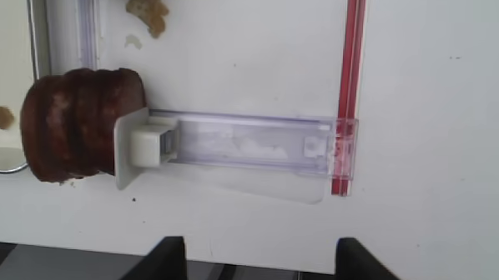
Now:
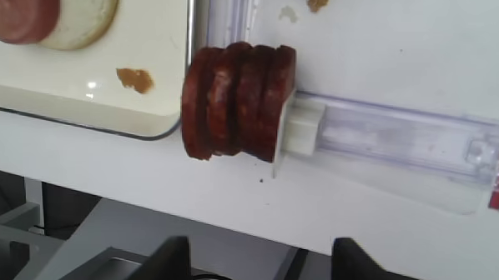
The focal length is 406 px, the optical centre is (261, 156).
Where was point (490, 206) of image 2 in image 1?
[332, 192]
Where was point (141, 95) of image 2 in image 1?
[3, 131]
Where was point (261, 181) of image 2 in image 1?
[133, 200]
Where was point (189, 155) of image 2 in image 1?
[40, 179]
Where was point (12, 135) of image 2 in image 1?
out of view
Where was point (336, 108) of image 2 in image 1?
[189, 122]
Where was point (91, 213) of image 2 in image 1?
[0, 267]
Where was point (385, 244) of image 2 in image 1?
[255, 241]
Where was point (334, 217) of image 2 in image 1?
[206, 224]
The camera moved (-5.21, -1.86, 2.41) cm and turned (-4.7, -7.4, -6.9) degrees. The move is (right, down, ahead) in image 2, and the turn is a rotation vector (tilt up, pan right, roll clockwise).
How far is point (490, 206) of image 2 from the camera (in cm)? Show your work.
Match in image 1: (332, 192)
Lens distortion: small
With the camera's turn undone = (332, 192) rotated by (4.7, 7.4, 6.9) degrees = (384, 171)
Parallax in x = 384 - 490 = -106 px
Pixels from centre = 384 - 261 = 123 px
Depth = (focal length * move right - pixels from centre * move ahead) / parallax = (406 * (-5.21) - 123 * 2.41) / (-106) = (-2115.26 - 296.43) / (-106) = -2411.69 / (-106) = 22.8 cm
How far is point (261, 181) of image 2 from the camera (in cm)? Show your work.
Match in image 1: (133, 200)
Lens distortion: small
With the camera's turn undone = (133, 200) rotated by (4.7, 7.4, 6.9) degrees = (187, 154)
Parallax in x = 187 - 261 = -74 px
Pixels from centre = 187 - 261 = -74 px
Depth = (focal length * move right - pixels from centre * move ahead) / parallax = (406 * (-5.21) - (-74) * 2.41) / (-74) = (-2115.26 - (-178.34)) / (-74) = -1936.92 / (-74) = 26.2 cm
